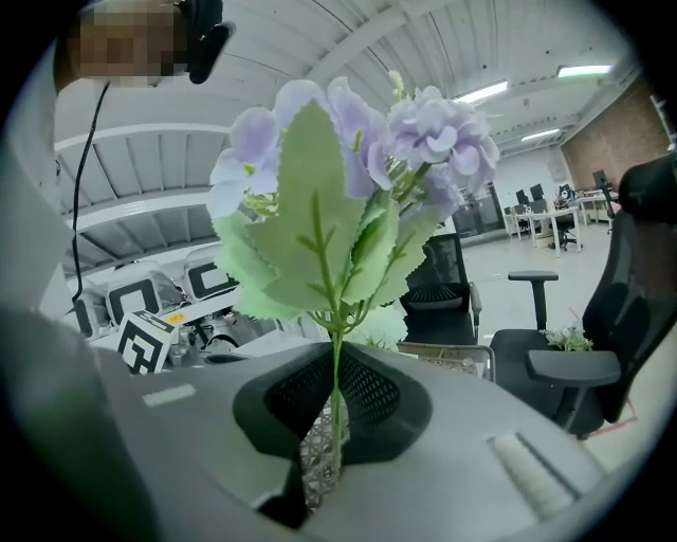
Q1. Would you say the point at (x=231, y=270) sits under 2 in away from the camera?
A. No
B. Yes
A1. A

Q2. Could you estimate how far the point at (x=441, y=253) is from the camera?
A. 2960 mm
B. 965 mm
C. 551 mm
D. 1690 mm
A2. B

